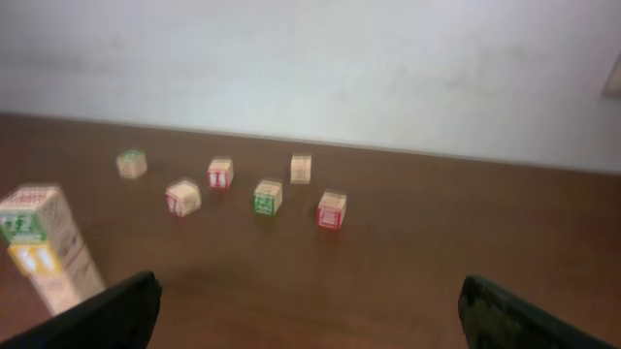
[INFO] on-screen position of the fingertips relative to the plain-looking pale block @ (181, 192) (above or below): below
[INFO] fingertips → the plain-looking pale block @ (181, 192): 35.9 centimetres
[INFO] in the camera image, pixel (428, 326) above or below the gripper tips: below
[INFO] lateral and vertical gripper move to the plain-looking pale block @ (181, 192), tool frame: left: 16.8 centimetres; down: 12.3 centimetres
